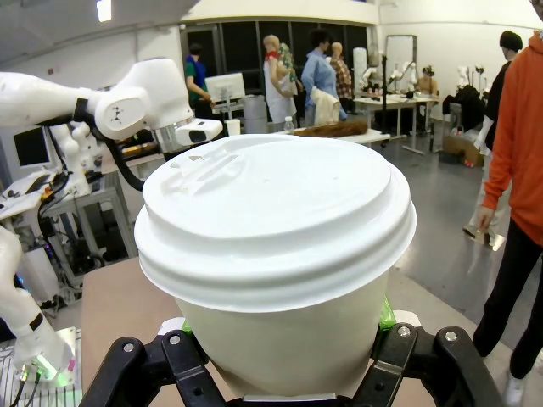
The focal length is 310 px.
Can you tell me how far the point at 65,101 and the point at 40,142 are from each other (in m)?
2.56

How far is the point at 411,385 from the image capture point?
448 millimetres

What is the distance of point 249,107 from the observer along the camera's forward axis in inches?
186.86

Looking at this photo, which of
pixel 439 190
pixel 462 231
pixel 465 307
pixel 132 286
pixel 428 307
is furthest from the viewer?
pixel 439 190

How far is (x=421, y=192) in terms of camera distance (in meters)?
3.20

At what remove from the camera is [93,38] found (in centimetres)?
462.5

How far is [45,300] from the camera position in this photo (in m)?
1.91

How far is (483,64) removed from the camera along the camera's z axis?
418.0cm

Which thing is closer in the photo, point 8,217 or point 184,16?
point 8,217

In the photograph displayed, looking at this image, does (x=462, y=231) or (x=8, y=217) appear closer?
(x=8, y=217)

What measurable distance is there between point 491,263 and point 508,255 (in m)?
1.22

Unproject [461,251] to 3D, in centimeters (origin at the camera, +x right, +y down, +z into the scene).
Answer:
(153.8, 34.0, 216.1)

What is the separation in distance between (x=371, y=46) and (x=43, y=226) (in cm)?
790.3

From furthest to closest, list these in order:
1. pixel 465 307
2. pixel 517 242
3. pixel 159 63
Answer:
pixel 465 307, pixel 517 242, pixel 159 63

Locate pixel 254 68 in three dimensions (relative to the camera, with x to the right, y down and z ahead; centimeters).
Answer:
(-38.7, -309.6, 630.7)

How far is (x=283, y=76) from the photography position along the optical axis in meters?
2.96

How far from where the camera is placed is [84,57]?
4672 millimetres

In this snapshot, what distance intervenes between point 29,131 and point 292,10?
5.88 m

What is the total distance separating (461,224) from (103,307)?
9.413 feet

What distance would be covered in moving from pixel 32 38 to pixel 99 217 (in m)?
3.87

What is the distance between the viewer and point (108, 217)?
244.9cm

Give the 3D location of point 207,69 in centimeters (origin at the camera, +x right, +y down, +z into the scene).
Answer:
(-134.4, -293.2, 592.4)

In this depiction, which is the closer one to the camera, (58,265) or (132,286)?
(132,286)
